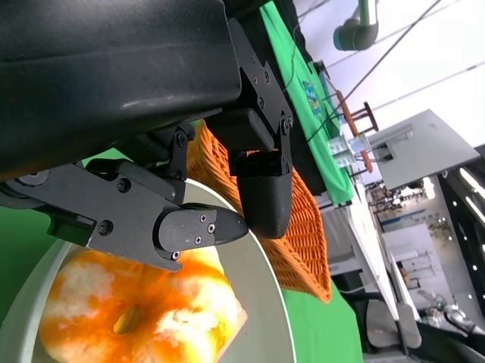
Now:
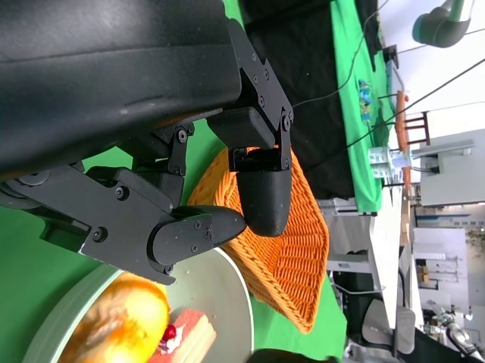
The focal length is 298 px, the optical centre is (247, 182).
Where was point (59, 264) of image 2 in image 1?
[28, 232]
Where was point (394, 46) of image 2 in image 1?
[321, 61]
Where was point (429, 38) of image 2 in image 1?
[349, 44]
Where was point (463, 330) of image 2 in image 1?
[458, 310]
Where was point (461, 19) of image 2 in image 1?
[370, 23]
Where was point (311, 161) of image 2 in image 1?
hidden
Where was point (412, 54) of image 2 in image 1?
[338, 66]
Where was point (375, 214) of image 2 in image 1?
[349, 203]
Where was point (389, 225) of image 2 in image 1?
[364, 218]
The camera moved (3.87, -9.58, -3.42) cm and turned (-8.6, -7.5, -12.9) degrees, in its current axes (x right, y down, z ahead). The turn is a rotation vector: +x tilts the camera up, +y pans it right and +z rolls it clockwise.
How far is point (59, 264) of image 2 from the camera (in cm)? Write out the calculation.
Match in image 1: (28, 232)
Lens distortion: small
Without the rotation = (28, 232) rotated by (8.6, 7.5, 12.9) degrees = (83, 143)
Disparity in y = 143 - 264 = -121 px
Pixels from centre = 143 - 182 = -39 px
Depth = (focal length * move down - pixels from centre * move ahead) / disparity = (298 * (-9.58) - (-39) * (-3.42)) / (-121) = (-2854.84 - 133.38) / (-121) = -2988.22 / (-121) = 24.7 cm
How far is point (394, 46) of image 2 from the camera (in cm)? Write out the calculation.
Match in image 1: (321, 61)
Lens distortion: small
Without the rotation = (321, 61) rotated by (8.6, 7.5, 12.9) degrees = (406, 25)
Disparity in y = 25 - 46 = -21 px
Pixels from centre = 25 - 182 = -157 px
Depth = (focal length * move down - pixels from centre * move ahead) / disparity = (298 * (-9.58) - (-157) * (-3.42)) / (-21) = (-2854.84 - 536.94) / (-21) = -3391.78 / (-21) = 161.5 cm
